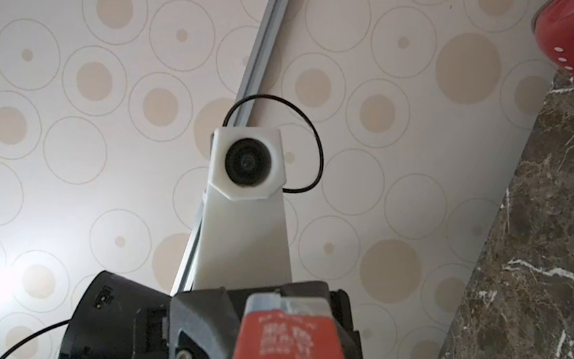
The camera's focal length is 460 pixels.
Prompt: Distance from camera: which is greater, pixel (407, 320) or pixel (463, 355)?
Response: Pixel (407, 320).

Prompt: Estimate the distance between the camera and pixel (537, 166).
Response: 24 inches.

Prompt: How far off is pixel (25, 153) from pixel (359, 89)?
Response: 22 inches.

Prompt: camera to pixel (25, 153) distance pls
Response: 29 inches.

